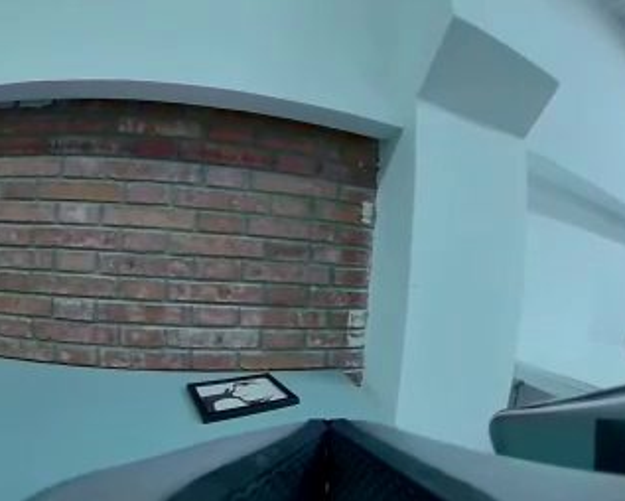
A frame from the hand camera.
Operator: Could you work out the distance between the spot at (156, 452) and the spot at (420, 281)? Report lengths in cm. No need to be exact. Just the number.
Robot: 63
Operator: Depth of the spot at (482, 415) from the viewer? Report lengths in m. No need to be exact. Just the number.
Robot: 0.72
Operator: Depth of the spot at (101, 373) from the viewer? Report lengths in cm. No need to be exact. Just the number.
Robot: 61
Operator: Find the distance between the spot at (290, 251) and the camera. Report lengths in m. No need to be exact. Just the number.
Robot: 0.79
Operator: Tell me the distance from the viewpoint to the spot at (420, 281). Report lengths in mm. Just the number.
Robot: 670
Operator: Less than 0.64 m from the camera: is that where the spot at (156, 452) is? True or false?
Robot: True.
